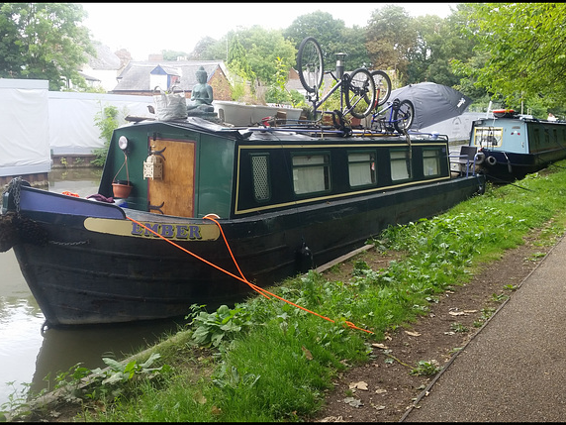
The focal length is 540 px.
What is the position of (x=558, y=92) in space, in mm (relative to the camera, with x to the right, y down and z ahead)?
(9245, -4018, 18160)

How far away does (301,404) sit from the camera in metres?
3.62

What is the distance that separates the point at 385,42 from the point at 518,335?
35897mm

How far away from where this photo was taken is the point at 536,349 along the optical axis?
4.34 m

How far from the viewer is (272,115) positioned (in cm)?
923

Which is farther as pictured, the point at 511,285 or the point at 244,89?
the point at 244,89

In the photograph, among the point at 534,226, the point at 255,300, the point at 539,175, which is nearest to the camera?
the point at 255,300

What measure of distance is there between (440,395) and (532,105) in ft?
105

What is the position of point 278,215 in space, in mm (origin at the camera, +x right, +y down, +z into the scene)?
(-62, 40, 7410)

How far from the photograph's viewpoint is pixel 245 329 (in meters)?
5.03

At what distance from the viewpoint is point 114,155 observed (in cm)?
853

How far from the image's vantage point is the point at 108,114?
80.0 ft

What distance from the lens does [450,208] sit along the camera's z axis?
511 inches

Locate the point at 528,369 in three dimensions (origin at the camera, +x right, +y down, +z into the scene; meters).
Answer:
(1.82, 1.15, 4.00)

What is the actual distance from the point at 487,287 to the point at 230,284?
10.3 ft

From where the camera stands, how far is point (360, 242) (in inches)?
373

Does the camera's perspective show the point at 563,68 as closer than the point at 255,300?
No

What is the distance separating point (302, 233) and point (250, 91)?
340 inches

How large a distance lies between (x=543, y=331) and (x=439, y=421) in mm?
1876

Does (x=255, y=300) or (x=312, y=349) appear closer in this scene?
(x=312, y=349)

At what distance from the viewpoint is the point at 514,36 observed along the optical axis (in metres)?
12.7

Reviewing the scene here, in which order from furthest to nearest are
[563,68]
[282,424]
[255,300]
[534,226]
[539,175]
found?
[539,175], [563,68], [534,226], [255,300], [282,424]

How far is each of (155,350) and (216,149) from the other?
116 inches
